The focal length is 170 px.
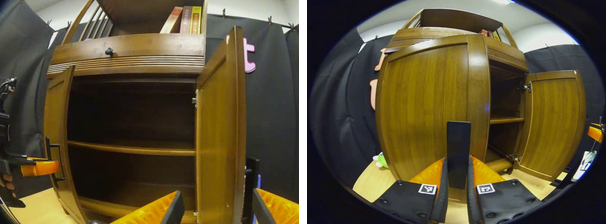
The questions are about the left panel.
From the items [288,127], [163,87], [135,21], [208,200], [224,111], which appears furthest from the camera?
[135,21]

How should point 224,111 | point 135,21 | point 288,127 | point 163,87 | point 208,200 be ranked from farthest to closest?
1. point 135,21
2. point 288,127
3. point 163,87
4. point 208,200
5. point 224,111

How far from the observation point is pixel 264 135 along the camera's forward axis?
795mm

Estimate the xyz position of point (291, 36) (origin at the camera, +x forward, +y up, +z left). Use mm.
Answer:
(814, 693, -1004)

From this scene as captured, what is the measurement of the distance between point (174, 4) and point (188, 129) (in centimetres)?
76.1

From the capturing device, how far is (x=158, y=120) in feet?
2.832

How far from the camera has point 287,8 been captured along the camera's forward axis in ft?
4.208

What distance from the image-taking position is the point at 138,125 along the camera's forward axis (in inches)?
34.98

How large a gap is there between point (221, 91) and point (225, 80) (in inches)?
1.00

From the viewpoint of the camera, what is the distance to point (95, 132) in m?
0.938

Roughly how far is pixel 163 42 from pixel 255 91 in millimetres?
712

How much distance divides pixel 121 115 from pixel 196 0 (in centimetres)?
78.5

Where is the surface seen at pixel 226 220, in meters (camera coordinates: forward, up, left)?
(0.168, -0.168, -0.086)

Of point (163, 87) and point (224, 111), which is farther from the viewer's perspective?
point (163, 87)

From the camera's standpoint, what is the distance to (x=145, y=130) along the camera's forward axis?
0.876m

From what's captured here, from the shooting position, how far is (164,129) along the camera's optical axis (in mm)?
851

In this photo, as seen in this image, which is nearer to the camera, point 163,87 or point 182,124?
point 163,87

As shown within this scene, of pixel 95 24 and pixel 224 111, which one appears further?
pixel 95 24

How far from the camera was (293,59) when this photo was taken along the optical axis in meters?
0.813

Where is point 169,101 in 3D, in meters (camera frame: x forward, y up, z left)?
(0.861, 0.058, -0.102)

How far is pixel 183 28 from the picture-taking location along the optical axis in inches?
24.95

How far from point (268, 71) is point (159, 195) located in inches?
41.42

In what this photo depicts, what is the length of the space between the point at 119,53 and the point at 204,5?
0.382m
